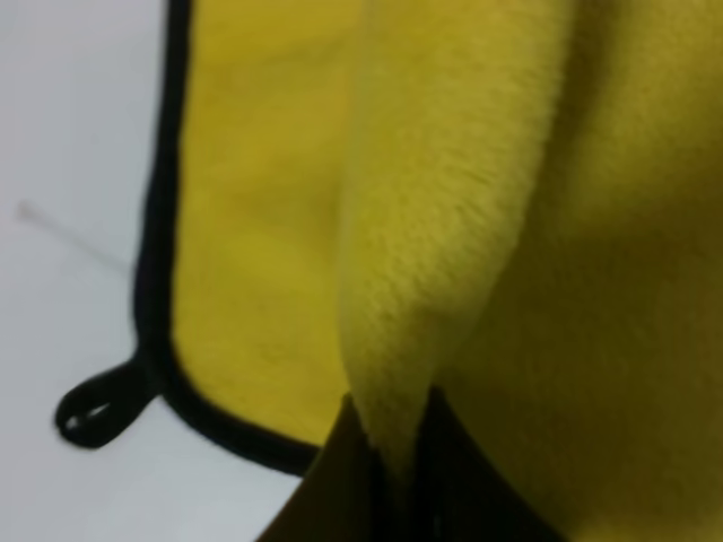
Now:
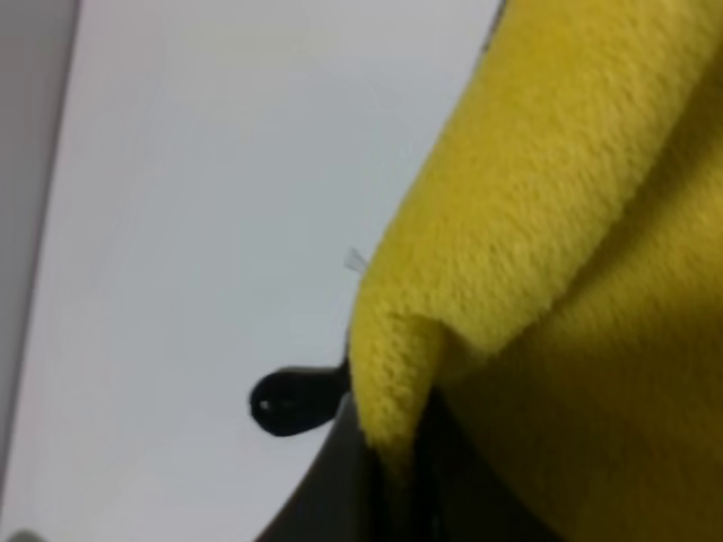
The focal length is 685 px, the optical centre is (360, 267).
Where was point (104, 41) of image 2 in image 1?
out of view
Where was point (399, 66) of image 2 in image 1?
[67, 28]
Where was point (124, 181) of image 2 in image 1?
out of view
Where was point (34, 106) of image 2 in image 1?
out of view
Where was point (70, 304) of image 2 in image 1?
out of view
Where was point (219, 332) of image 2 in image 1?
out of view
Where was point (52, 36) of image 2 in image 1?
out of view
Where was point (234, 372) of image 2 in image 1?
out of view
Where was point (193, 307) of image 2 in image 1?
out of view
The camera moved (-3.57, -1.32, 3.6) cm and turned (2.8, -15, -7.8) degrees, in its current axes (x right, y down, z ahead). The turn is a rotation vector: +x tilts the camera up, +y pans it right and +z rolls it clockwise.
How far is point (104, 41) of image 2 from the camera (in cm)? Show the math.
In image 1: out of view, so can't triangulate
Estimated depth ≈ 32.8 cm
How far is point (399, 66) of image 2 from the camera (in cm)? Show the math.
In image 1: (67, 28)
Lens distortion: small
Corrected for the turn = (67, 28) rotated by (-2.8, 15, 7.8) degrees = (293, 56)
Parallax in x = 293 - 399 = -106 px
Pixels from centre = 293 - 360 = -67 px
Depth = (focal length · move right - pixels from centre · move ahead) / parallax = (685 · (-3.57) - (-67) · 3.6) / (-106) = (-2445.45 - (-241.2)) / (-106) = -2204.25 / (-106) = 20.8 cm
